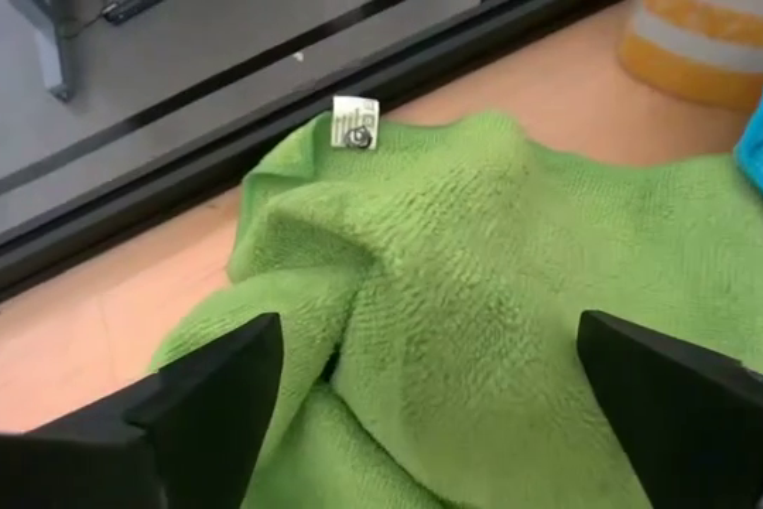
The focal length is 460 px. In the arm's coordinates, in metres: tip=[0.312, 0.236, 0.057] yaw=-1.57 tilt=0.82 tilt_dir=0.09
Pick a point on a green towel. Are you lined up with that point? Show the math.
Green towel: pixel (431, 249)
Where the gripper would land, going straight down: (429, 342)
Gap right in the image ≈ 0.002 m
Gap up in the image ≈ 0.022 m
Image right, in the arm's axes = (cos(yaw), sin(yaw)) = (cos(-1.57), sin(-1.57)) = (0.001, -1.000)
Image up, in the arm's axes = (-sin(yaw), cos(yaw)) = (1.000, 0.001)
Move = gap right * image right + gap up * image up = 0.002 * (0.001, -1.000) + 0.022 * (1.000, 0.001) = (0.022, -0.002) m
New position = tip + move = (0.312, 0.236) + (0.022, -0.002) = (0.334, 0.234) m
Distance to move = sqrt(0.022^2 + (-0.002)^2) = 0.022 m
Lined up (within 0.02 m)? 0.022 >= 0.02, so no
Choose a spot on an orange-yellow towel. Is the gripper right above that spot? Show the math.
Orange-yellow towel: pixel (704, 47)
Where the gripper would land, going straight down: (429, 342)
Gap right in the image ≈ 0.112 m
Gap up in the image ≈ 0.121 m
Image right, in the arm's axes = (cos(yaw), sin(yaw)) = (cos(-1.57), sin(-1.57)) = (0.001, -1.000)
Image up, in the arm's axes = (-sin(yaw), cos(yaw)) = (1.000, 0.001)
Move = gap right * image right + gap up * image up = 0.112 * (0.001, -1.000) + 0.121 * (1.000, 0.001) = (0.121, -0.112) m
New position = tip + move = (0.312, 0.236) + (0.121, -0.112) = (0.433, 0.124) m
Distance to move = sqrt(0.121^2 + (-0.112)^2) = 0.165 m
Lined up (within 0.02 m)? 0.165 >= 0.02, so no
